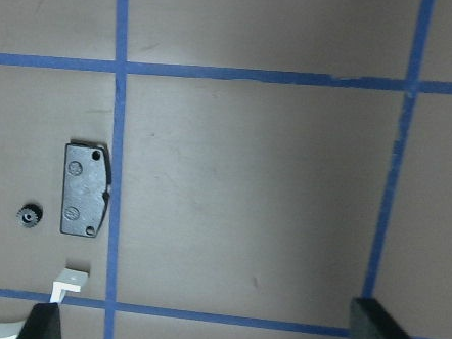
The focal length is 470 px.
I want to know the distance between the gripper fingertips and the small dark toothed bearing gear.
31.8 cm from the fingertips.
